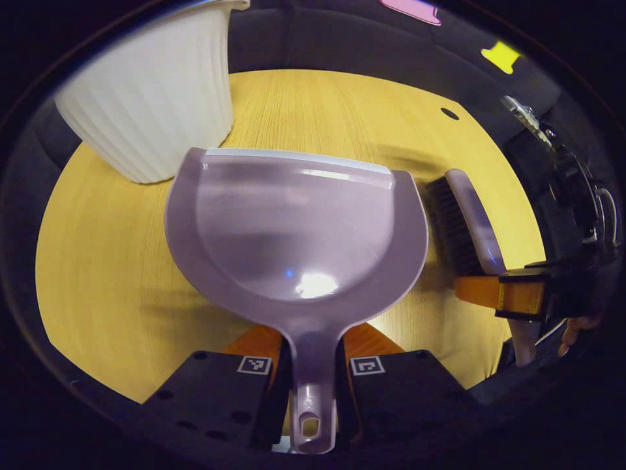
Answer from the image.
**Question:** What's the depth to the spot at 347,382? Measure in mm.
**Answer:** Estimated at 62 mm.

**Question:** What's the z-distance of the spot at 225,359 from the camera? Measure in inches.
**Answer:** The spot at 225,359 sits about 2.7 in away.

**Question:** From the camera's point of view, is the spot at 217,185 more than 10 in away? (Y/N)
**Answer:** N.

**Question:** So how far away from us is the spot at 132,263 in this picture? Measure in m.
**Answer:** The depth is 0.112 m.

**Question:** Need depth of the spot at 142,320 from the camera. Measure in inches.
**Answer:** Roughly 4.1 in.

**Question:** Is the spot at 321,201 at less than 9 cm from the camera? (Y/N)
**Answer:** N.

